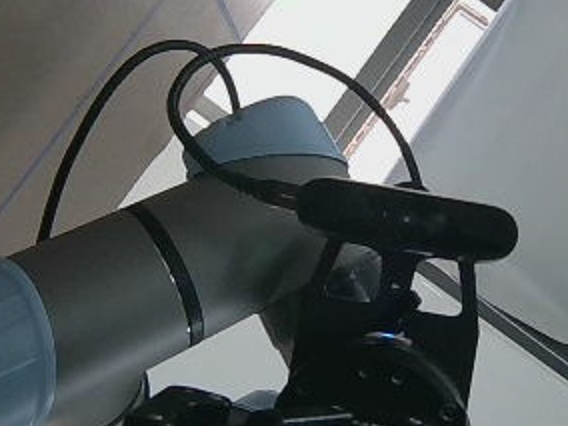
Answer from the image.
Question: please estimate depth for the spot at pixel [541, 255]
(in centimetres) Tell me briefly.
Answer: The spot at pixel [541, 255] appears at a camera distance of 256.8 cm.

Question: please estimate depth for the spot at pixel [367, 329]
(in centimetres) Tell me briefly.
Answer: The spot at pixel [367, 329] appears at a camera distance of 38.3 cm.

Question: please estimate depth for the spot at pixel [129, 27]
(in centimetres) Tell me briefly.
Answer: The spot at pixel [129, 27] appears at a camera distance of 93.7 cm.

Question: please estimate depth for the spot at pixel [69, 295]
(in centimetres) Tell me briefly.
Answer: The spot at pixel [69, 295] appears at a camera distance of 45.4 cm.

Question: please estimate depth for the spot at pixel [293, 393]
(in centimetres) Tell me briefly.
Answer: The spot at pixel [293, 393] appears at a camera distance of 36.3 cm.

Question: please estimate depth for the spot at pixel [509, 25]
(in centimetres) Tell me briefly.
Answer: The spot at pixel [509, 25] appears at a camera distance of 256.5 cm.

